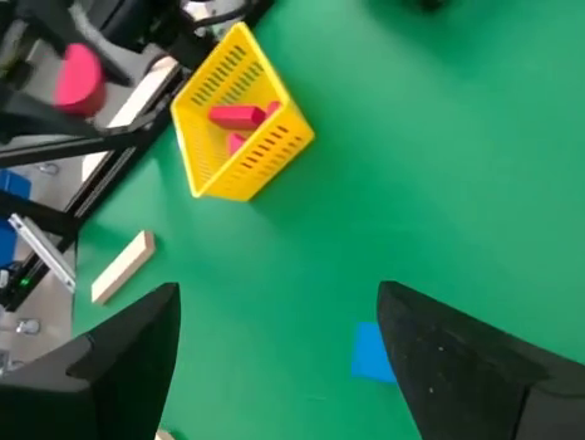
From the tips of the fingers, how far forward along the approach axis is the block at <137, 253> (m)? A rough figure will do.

0.34 meters from the fingertips.

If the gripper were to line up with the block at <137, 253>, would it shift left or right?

Left!

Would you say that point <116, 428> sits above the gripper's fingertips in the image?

No.

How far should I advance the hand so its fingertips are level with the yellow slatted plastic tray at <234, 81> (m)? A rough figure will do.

The yellow slatted plastic tray at <234, 81>: 0.35 meters.

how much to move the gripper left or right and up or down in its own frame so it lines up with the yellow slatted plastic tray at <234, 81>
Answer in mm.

Shift 16 millimeters left and 51 millimeters up.

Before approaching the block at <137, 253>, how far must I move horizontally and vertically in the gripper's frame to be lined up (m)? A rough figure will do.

Shift 0.13 meters left and 0.14 meters down.

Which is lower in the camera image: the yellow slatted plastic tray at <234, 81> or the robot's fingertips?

The robot's fingertips are lower in the camera image.

